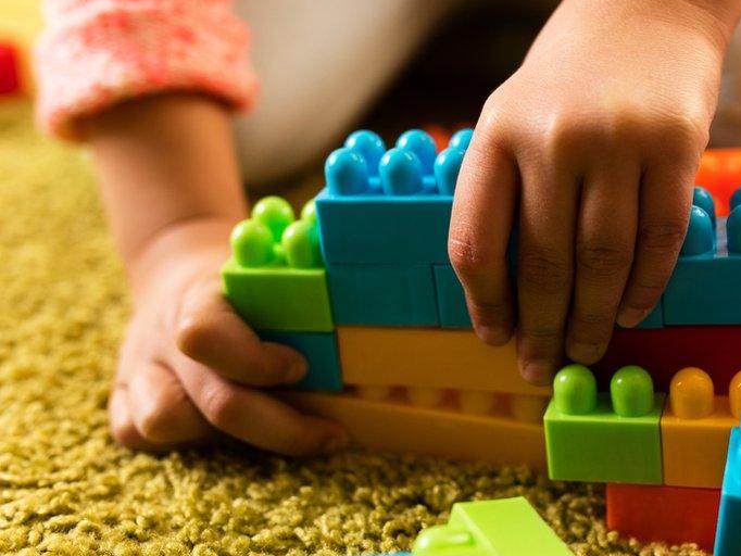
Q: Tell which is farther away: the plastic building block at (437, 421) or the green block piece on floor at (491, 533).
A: the plastic building block
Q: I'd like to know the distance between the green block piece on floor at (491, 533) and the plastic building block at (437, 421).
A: ~6.7 centimetres
